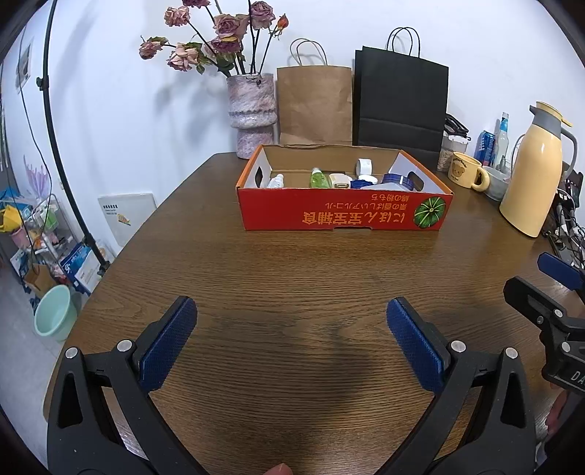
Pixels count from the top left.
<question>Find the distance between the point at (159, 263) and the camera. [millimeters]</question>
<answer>Roughly 273 mm.</answer>
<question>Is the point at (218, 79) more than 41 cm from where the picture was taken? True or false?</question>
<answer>true</answer>
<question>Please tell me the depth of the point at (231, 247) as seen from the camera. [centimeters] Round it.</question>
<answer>It's about 30 cm away.</answer>
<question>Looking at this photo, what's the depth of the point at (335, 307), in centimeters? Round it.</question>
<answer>Depth: 22 cm.</answer>
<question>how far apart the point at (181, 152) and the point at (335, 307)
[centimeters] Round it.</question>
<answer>I get 74 cm.</answer>
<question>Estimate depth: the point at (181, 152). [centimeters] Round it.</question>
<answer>The point at (181, 152) sits about 70 cm away.</answer>
